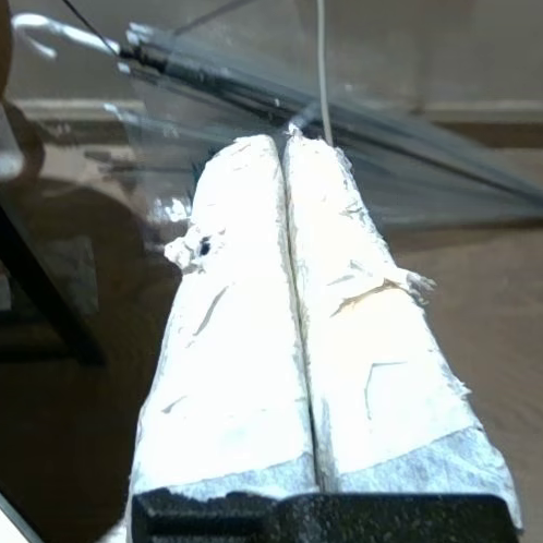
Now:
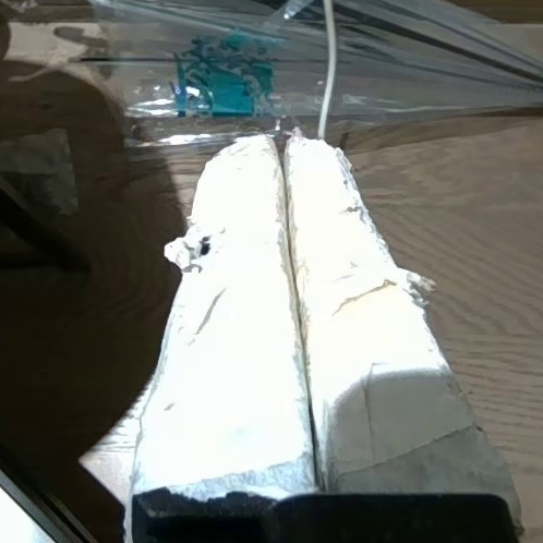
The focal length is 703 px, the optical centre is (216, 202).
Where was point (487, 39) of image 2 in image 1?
[469, 157]
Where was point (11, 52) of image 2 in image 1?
[44, 171]
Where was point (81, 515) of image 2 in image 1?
out of view
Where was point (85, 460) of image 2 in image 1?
out of view
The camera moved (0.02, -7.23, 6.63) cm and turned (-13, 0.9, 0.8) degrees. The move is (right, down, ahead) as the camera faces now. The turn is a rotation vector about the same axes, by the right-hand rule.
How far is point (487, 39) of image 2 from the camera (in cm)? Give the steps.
Match in image 1: (469, 157)
Lens distortion: small
With the camera's turn undone = (469, 157) rotated by (13, -0.9, -0.8) degrees = (465, -11)
Disparity in y = -11 - 39 = -50 px
Pixels from centre = -11 - 202 = -213 px
Depth = (focal length * move down - pixels from centre * move ahead) / disparity = (703 * (-7.23) - (-213) * 6.63) / (-50) = (-5082.69 - (-1412.19)) / (-50) = -3670.5 / (-50) = 73.4 cm
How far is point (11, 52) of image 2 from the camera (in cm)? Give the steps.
Match in image 1: (44, 171)
Lens distortion: small
With the camera's turn undone = (44, 171) rotated by (13, -0.9, -0.8) degrees = (24, 9)
Disparity in y = 9 - 52 = -43 px
Pixels from centre = 9 - 202 = -193 px
Depth = (focal length * move down - pixels from centre * move ahead) / disparity = (703 * (-7.23) - (-193) * 6.63) / (-43) = (-5082.69 - (-1279.59)) / (-43) = -3803.1 / (-43) = 88.4 cm
